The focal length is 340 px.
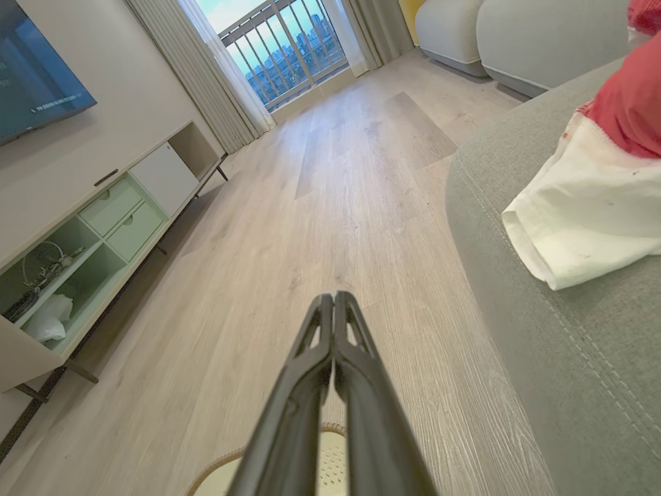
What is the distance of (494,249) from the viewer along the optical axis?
11.38 inches

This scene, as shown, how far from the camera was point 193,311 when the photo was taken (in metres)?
1.276

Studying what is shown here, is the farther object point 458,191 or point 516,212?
point 458,191

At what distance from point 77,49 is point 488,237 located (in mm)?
2934

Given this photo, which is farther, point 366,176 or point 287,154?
point 287,154

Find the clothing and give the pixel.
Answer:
(635, 200)

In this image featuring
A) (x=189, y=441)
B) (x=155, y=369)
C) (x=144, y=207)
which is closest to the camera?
(x=189, y=441)

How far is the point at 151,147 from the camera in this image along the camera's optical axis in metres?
1.940

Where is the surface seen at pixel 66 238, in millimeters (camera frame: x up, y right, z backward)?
(42, -1120, -1437)

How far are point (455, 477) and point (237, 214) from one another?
1690mm

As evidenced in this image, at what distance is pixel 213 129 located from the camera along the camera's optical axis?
3.523m

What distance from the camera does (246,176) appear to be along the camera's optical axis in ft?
8.239

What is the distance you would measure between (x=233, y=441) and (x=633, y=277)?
758 millimetres

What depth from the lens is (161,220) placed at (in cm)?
182.9

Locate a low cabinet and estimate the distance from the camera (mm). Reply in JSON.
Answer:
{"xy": [77, 235], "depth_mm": 1434}

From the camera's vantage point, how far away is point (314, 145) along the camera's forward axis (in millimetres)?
2235

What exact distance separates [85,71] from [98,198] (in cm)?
128.9

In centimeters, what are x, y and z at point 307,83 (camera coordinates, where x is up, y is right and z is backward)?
(171.5, -23.7, -355.4)

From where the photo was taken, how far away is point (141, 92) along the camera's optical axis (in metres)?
2.686

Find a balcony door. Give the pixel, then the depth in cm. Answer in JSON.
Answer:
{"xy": [284, 47], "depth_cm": 341.6}
